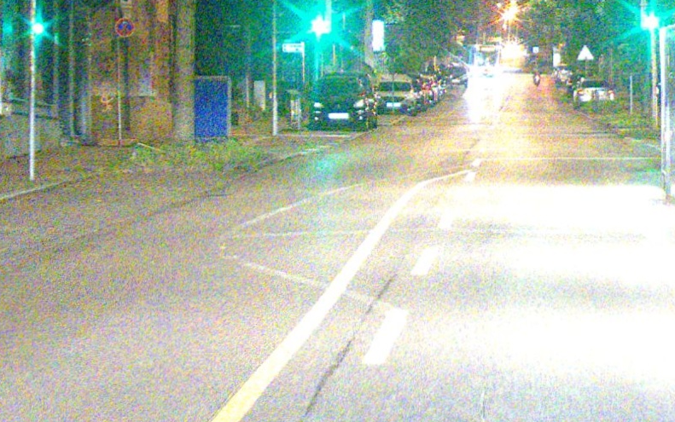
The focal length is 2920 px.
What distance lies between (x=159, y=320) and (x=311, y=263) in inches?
195

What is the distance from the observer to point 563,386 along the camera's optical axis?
1399 cm

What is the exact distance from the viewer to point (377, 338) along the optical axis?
1643cm

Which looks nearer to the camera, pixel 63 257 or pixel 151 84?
pixel 63 257

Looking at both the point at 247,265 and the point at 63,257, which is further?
the point at 63,257

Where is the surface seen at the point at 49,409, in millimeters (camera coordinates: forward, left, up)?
(13515, 1316, -903)

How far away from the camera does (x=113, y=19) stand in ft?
189

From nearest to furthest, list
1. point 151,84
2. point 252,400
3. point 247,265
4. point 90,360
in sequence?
point 252,400 < point 90,360 < point 247,265 < point 151,84

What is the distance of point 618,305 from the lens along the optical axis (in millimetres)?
18746

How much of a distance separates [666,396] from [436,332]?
333 cm

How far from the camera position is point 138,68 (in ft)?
221

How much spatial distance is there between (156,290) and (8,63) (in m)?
24.9

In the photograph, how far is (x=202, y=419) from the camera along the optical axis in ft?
42.3

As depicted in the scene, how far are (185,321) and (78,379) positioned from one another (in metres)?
3.28

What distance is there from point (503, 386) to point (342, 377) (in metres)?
0.85

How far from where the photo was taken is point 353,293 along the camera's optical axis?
64.7 ft

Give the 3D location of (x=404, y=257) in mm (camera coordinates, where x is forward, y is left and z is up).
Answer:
(23308, -539, -372)

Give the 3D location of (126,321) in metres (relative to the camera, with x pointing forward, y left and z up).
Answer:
(17.99, 1.28, -0.67)

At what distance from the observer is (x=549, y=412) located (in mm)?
12999

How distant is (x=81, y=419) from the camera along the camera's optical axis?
1316 cm

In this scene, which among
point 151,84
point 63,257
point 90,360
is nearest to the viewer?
point 90,360

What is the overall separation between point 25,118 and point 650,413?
3308 cm
